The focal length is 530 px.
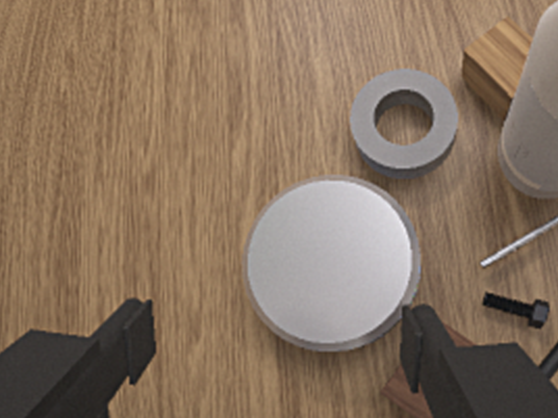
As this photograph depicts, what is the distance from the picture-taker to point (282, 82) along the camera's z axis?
0.312 metres

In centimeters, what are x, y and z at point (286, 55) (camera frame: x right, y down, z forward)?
(0.4, -9.4, 31.6)

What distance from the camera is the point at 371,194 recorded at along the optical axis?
9.68 inches

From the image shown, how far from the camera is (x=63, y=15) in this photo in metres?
0.377

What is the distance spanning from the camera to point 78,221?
325mm

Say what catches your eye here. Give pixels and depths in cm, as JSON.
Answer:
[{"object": "bolt", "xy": [519, 308], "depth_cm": 23.9}, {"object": "can", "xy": [332, 263], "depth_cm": 24.3}]

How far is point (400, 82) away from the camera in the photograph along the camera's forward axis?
27.2 centimetres

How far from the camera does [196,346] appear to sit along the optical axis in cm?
28.6

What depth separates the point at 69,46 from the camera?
0.365 metres

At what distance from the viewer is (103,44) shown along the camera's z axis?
1.171ft
